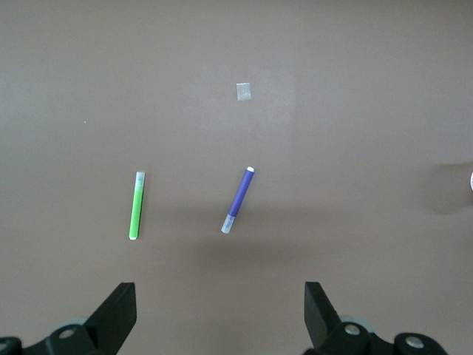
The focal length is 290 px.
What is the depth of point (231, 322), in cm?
56.6
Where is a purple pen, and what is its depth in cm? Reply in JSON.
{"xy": [239, 197], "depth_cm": 52.9}
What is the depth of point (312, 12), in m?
0.494
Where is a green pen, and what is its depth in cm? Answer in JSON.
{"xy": [140, 175], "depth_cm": 53.8}
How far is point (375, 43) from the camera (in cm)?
49.5
